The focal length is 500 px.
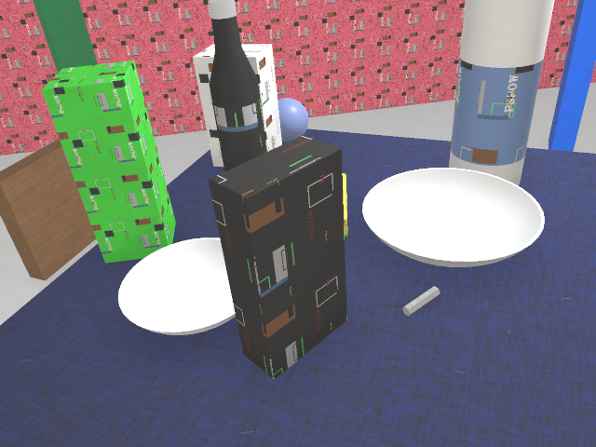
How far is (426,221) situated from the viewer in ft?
1.856

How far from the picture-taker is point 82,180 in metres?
0.495

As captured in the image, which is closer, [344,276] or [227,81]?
[344,276]

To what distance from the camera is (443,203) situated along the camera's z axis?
58.7 centimetres

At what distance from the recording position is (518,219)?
529 mm

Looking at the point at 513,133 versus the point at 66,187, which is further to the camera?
the point at 66,187

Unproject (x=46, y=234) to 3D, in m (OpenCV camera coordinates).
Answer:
(-1.023, 0.044, 2.026)

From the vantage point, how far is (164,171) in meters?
2.818

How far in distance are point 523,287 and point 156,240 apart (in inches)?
14.81

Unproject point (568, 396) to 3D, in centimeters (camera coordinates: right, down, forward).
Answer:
(20.0, 12.8, 36.9)

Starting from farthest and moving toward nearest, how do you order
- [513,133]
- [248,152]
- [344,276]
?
[248,152], [513,133], [344,276]

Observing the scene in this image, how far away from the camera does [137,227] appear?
0.532m

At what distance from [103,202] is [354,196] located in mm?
296

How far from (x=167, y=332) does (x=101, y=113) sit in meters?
0.211

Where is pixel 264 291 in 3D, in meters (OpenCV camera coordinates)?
(-0.023, 0.048, 0.353)

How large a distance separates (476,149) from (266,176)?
0.348 meters

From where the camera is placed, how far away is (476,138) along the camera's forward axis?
1.894 ft

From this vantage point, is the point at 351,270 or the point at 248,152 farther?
the point at 248,152

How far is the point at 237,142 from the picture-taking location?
626mm

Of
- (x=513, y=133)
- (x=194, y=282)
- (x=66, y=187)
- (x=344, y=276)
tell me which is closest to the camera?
(x=344, y=276)

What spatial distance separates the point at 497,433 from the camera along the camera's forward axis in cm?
34.9

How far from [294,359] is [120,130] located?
0.267 m

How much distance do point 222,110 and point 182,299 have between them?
9.62 inches
